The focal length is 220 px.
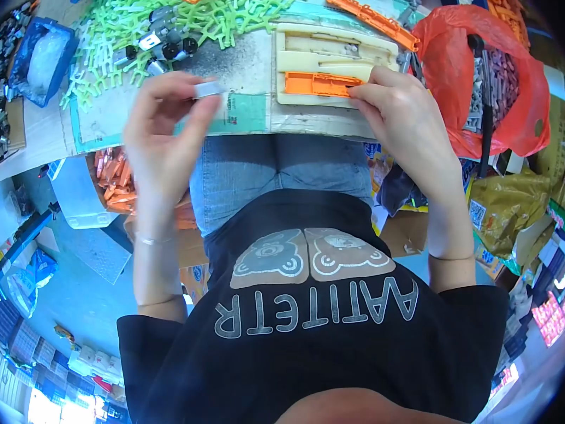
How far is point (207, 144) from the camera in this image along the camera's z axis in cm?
31.8

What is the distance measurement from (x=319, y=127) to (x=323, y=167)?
0.417ft

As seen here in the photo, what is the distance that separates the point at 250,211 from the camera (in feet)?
1.137

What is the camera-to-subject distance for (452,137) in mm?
235

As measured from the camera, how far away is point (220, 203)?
356mm

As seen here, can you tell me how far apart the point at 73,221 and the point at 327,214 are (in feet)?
3.556

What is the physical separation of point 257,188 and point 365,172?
0.202 m

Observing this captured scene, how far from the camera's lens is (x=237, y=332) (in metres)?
0.162

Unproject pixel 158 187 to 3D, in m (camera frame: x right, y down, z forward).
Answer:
(-0.099, -0.020, 0.153)

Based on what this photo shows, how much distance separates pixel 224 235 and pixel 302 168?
0.581ft

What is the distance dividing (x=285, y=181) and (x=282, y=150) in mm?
56

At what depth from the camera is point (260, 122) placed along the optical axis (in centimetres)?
22.5

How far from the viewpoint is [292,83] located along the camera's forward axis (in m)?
0.190

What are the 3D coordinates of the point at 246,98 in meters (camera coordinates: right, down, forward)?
(-0.037, -0.122, 0.209)

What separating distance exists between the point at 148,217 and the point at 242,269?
10.8 cm

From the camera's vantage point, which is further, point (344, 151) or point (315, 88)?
point (344, 151)

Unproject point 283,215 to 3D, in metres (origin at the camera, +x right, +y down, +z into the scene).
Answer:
(0.001, 0.006, 0.339)

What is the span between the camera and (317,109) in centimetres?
22.5

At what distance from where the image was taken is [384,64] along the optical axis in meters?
0.185
